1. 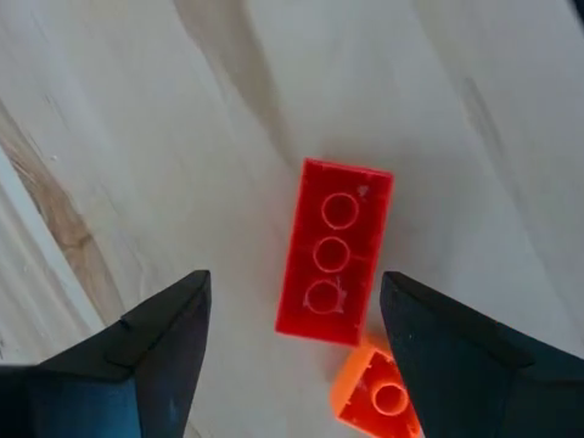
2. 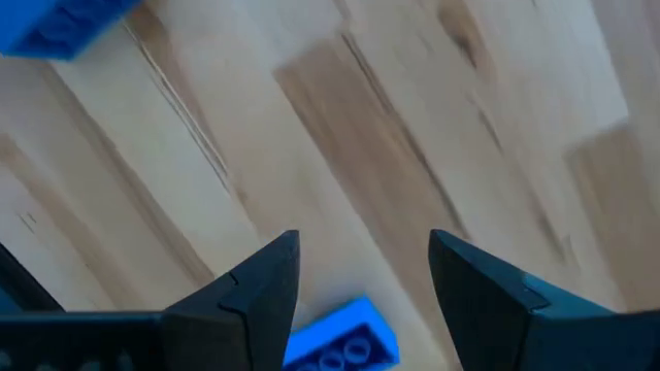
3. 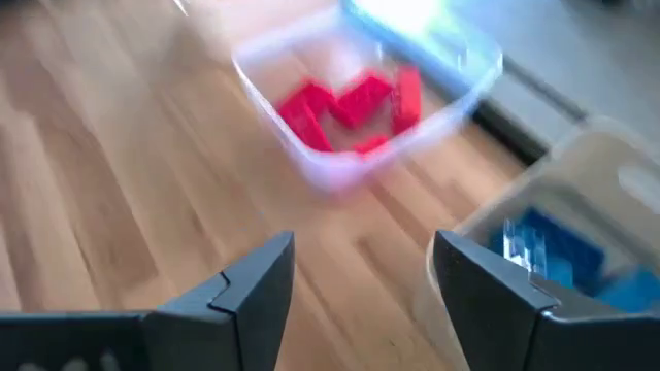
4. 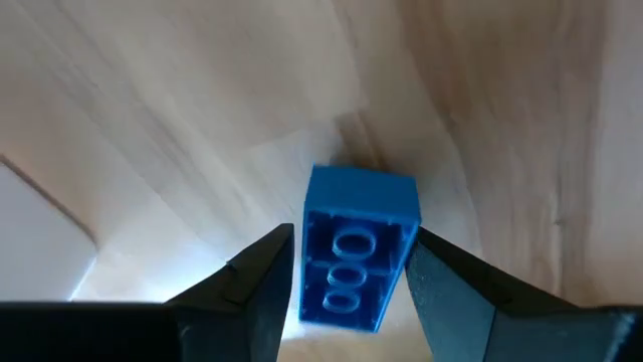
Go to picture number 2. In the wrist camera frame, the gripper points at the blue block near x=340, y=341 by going down.
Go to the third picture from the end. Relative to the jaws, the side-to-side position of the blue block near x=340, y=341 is 0.3 inches to the left.
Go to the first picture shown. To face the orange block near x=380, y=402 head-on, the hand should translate 1.2 inches to the right and 2.2 inches down.
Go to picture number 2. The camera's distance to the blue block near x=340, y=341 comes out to 7.0 inches.
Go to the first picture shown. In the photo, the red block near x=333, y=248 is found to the right of the gripper.
